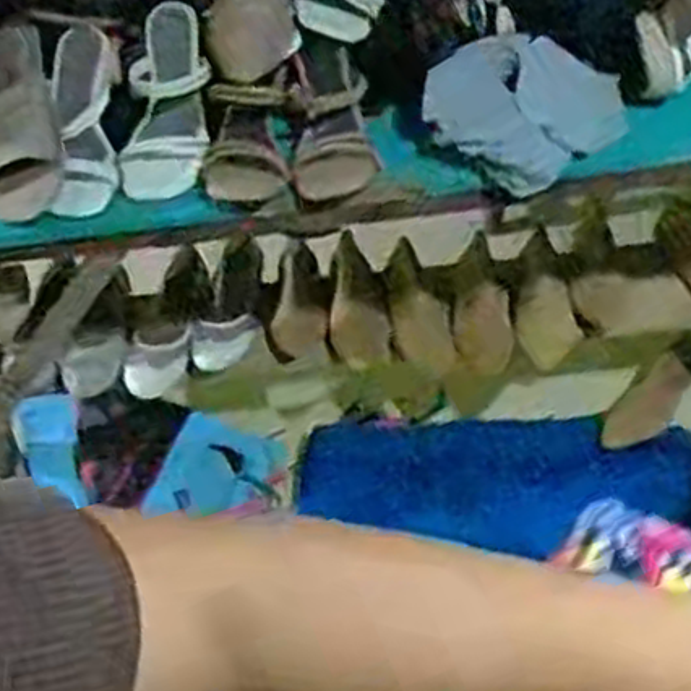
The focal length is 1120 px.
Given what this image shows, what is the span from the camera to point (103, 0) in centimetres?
133.0

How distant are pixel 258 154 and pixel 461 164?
0.212 meters

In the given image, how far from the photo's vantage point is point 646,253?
1565 mm

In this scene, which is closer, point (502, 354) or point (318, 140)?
point (318, 140)

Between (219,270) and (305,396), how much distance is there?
23.0cm

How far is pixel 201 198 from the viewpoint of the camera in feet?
3.773

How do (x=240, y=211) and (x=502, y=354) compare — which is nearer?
(x=240, y=211)

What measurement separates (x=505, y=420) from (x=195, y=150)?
2.358 ft

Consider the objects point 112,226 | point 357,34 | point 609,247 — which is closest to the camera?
point 112,226

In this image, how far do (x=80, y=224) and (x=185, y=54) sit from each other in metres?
0.212

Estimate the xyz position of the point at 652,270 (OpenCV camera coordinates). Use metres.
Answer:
(0.423, -0.104, 1.573)

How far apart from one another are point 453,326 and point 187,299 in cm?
39.2

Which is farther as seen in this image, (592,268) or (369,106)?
(592,268)

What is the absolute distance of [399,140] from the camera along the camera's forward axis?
116.7 centimetres

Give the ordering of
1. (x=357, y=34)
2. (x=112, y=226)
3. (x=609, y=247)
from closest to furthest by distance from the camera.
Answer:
(x=112, y=226), (x=357, y=34), (x=609, y=247)

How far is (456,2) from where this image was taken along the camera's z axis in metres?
1.242

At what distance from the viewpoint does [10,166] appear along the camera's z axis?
1150mm

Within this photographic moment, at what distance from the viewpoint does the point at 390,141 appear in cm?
116.6

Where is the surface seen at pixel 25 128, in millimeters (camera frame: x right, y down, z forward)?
(-343, -232, 1180)

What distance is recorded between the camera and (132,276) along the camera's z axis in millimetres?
1516

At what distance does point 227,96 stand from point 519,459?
0.800 metres

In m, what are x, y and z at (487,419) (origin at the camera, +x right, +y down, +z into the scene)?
(0.213, 0.111, 1.698)

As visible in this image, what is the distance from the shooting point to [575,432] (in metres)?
1.686
